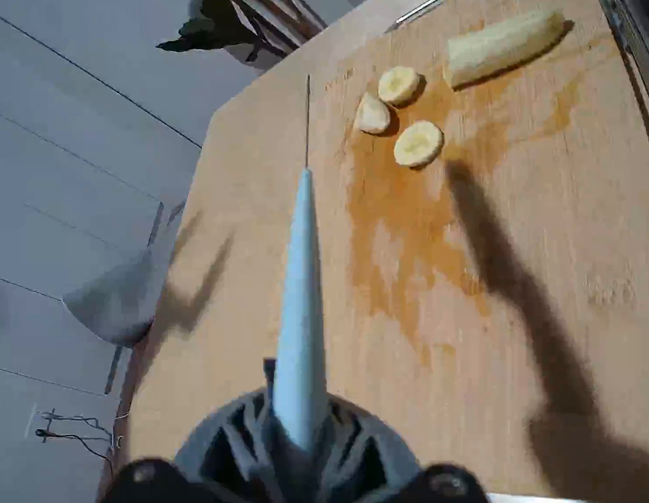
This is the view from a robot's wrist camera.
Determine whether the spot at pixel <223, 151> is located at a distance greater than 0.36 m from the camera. Yes
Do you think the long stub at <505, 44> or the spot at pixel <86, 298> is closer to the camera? The long stub at <505, 44>
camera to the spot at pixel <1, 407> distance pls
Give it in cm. 165.8 cm
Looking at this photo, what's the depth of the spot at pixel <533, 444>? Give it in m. 0.175 m
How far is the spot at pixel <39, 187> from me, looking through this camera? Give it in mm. 2072 mm
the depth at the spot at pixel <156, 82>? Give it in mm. 2022 mm
